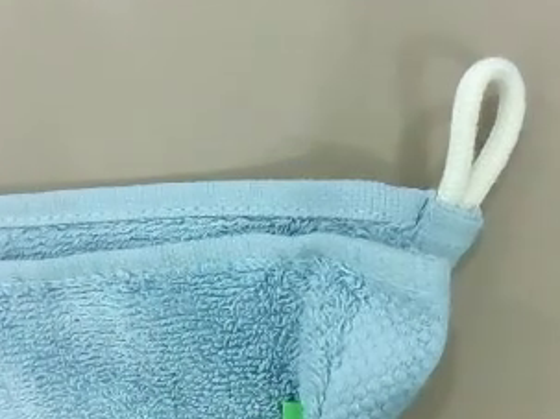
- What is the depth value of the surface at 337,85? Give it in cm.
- That's 14.8 cm.
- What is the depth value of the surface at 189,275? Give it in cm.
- That's 14.4 cm.
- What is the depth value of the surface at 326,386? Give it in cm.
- That's 12.8 cm.
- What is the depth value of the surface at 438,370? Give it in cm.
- That's 15.2 cm.
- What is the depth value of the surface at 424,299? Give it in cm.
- That's 12.7 cm.
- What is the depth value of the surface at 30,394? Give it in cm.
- That's 15.0 cm.
